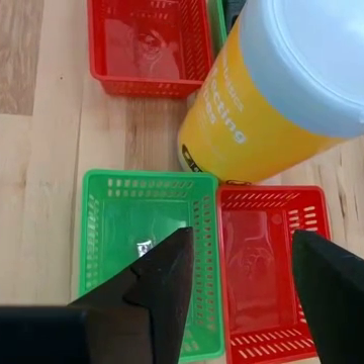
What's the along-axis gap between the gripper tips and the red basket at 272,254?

8.3 in.

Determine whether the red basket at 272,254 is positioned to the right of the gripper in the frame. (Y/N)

Y.

